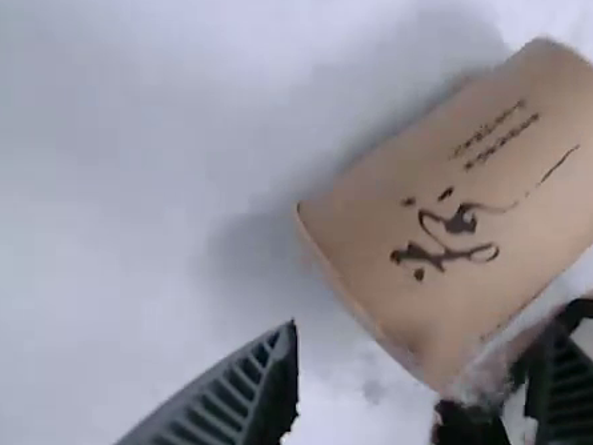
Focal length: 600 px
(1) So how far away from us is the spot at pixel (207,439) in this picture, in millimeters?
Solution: 96 mm
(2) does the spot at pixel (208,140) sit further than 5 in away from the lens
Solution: yep
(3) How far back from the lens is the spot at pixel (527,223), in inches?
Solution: 5.8 in
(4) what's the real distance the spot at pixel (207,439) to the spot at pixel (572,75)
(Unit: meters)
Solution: 0.124 m
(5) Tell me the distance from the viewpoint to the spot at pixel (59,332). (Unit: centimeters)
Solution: 24.2 cm
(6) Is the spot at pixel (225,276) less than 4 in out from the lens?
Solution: nope
